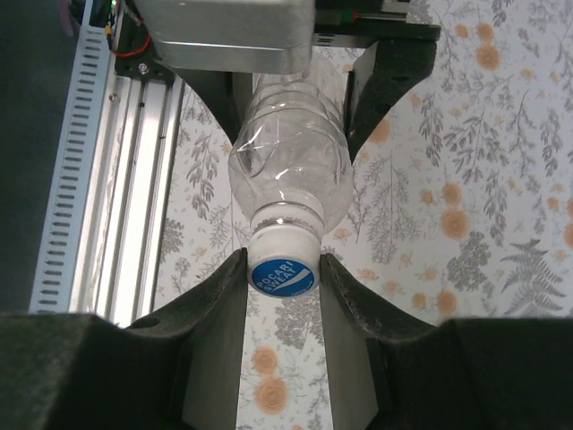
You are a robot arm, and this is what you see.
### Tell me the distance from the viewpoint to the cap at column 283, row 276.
That's 138 millimeters.

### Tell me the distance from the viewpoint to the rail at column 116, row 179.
That's 421 millimeters.

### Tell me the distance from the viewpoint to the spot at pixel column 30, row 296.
That's 392 millimeters.

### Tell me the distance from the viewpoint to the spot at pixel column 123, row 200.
That's 420 millimeters.

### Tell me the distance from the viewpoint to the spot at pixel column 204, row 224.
That's 430 millimeters.

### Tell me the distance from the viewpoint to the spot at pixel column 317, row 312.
That's 437 millimeters.

